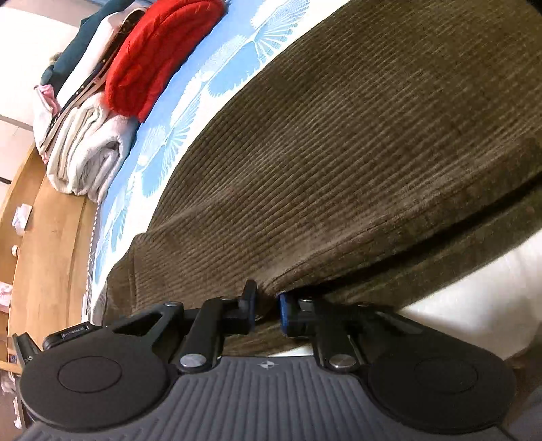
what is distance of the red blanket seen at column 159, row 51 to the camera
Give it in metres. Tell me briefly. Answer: Around 0.696 m.
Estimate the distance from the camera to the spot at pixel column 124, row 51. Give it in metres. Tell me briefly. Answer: Maybe 0.645 m.
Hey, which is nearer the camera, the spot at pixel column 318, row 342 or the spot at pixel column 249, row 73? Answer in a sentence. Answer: The nearer one is the spot at pixel column 318, row 342.
